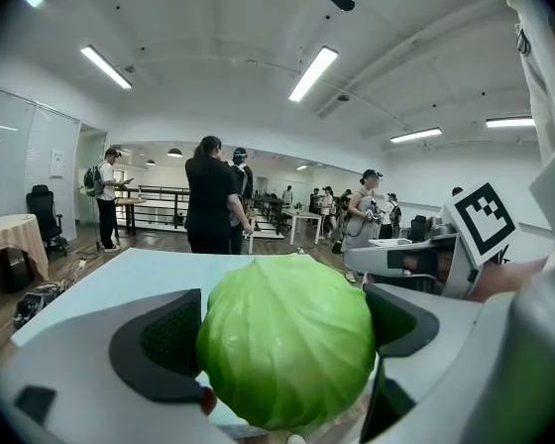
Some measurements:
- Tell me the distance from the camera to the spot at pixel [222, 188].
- I'd say 3.7 feet.
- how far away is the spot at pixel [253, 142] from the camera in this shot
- The depth is 10.3 feet.
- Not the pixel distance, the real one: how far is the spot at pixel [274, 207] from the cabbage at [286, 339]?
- Around 14.1 feet.
